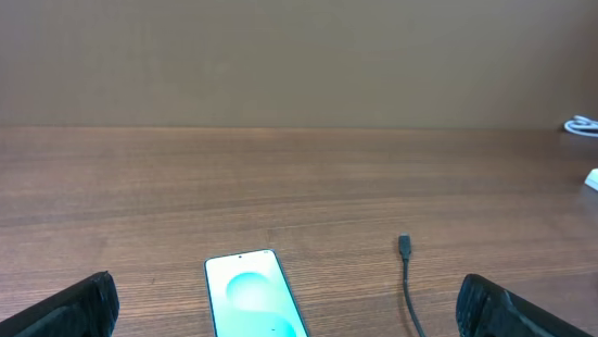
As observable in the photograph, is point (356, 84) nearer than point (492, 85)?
Yes

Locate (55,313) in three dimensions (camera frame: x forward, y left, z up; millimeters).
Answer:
(69, 49, -29)

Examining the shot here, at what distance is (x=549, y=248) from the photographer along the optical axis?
0.414m

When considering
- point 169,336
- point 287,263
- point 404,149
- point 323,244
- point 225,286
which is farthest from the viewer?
point 404,149

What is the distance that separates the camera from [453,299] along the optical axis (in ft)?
1.086

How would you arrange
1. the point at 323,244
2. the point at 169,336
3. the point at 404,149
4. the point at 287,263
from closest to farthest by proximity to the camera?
1. the point at 169,336
2. the point at 287,263
3. the point at 323,244
4. the point at 404,149

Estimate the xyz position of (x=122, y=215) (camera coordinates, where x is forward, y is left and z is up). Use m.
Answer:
(0.384, 0.195, -0.052)

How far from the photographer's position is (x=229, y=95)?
592 millimetres

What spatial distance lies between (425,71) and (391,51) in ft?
0.278

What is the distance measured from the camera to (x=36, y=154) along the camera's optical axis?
472 mm

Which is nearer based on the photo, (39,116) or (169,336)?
(169,336)

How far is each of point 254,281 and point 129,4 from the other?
430mm

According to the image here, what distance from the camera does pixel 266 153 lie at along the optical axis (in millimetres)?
546

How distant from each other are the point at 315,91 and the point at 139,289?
435 millimetres

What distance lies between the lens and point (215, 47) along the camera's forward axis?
54.8cm

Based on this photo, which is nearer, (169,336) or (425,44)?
(169,336)

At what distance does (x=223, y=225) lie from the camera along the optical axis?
0.387 meters

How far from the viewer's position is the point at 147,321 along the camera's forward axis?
0.276 metres

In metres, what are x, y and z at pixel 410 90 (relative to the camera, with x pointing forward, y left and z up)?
(0.665, -0.210, 0.146)

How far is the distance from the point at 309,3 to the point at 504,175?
1.352ft

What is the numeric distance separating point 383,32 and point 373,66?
0.195 ft

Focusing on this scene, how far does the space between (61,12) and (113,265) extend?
14.90 inches

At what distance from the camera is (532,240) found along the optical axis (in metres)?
0.423
